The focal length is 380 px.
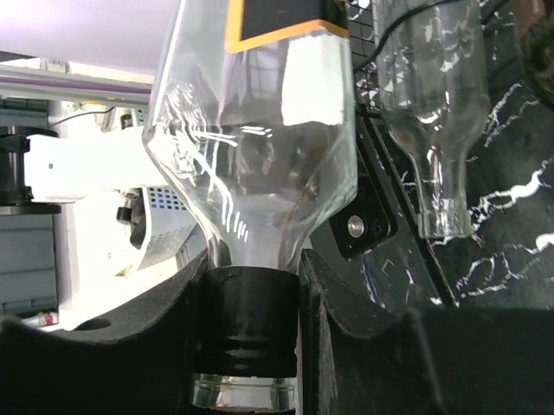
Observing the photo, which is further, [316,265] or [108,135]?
[108,135]

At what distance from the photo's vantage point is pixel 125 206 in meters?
0.70

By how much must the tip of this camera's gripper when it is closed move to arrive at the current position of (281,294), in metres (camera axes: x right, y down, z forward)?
(0.009, 0.007, -0.035)

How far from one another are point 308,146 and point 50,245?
2.23 m

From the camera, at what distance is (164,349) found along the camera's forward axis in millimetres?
71

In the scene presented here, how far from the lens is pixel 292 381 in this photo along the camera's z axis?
109mm

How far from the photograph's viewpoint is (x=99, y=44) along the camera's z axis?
1.746ft

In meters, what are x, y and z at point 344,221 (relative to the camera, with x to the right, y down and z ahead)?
(0.066, 0.014, 0.366)

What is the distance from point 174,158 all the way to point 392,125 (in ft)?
0.54

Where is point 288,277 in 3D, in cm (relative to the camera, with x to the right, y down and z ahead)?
(0.4, 2.2, 11.8)

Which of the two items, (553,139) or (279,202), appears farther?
(553,139)

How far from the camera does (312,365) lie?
87 millimetres

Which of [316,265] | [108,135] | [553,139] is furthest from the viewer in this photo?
[108,135]

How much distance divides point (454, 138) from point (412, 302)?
0.479 ft

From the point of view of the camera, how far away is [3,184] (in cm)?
36.2

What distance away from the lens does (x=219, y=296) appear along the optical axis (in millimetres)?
112

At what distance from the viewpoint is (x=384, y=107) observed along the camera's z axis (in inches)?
9.94

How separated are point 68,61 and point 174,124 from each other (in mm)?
542

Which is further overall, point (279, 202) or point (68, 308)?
point (68, 308)

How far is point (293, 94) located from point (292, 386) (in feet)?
0.29

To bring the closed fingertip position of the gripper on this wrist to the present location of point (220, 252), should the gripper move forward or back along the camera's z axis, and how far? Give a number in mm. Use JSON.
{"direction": "back", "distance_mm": 23}

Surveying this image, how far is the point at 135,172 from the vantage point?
32.4cm

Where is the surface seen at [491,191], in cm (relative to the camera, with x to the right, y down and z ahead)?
(14.3, -1.1, 25.0)

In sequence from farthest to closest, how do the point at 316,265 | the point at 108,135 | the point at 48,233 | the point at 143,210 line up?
the point at 48,233 > the point at 143,210 > the point at 108,135 > the point at 316,265

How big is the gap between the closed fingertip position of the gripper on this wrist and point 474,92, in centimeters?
17.6

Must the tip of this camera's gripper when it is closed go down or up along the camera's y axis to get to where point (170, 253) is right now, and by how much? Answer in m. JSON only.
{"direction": "down", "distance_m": 0.073}

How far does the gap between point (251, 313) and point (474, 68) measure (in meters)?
0.21
